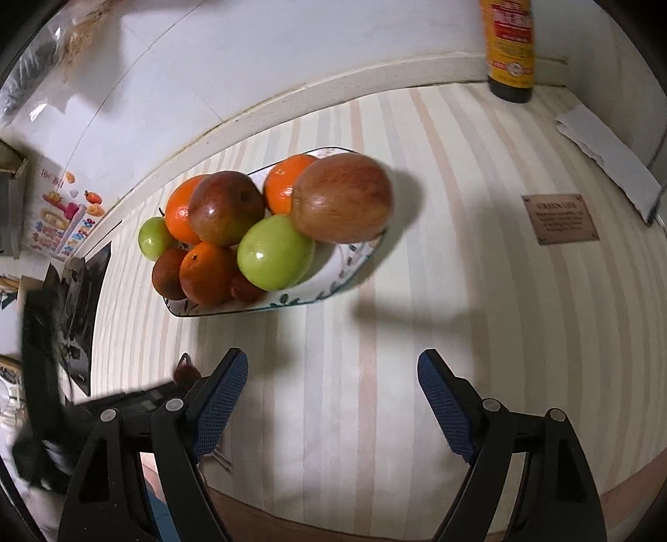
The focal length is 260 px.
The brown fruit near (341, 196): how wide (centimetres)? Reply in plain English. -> To fit around the brown fruit near (341, 196), the fingers should spread 6.1 centimeters.
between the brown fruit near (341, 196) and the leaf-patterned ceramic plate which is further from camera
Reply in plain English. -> In terms of distance to the camera, between the brown fruit near (341, 196) and the leaf-patterned ceramic plate the larger belongs to the leaf-patterned ceramic plate.
